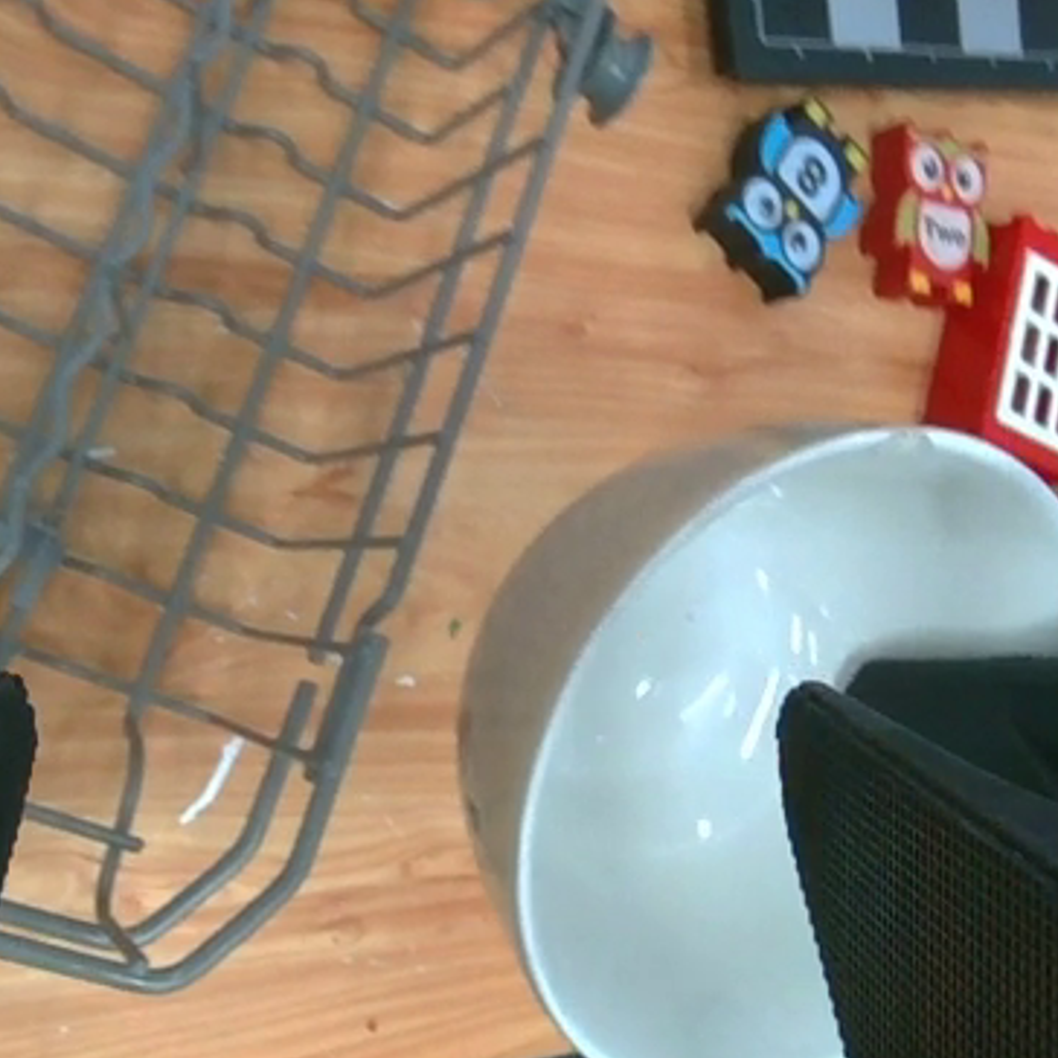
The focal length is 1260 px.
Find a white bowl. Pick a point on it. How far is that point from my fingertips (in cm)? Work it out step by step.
Where the fingertips would meet: pixel (396, 707), depth ≈ 14.9 cm
White bowl: pixel (786, 553), depth ≈ 23.8 cm
Forward = object depth - fingertip depth = 23.8 - 14.9 = 8.9 cm
Right of the fingertips ≈ 7.3 cm
Down from the fingertips ≈ -1.8 cm
Total distance = √(forward² + right² + down²) = √(8.9² + 7.3² + (-1.8)²) = 11.7 cm
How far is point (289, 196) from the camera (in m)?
0.402
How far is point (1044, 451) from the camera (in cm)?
51.1
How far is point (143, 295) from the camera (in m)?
0.375
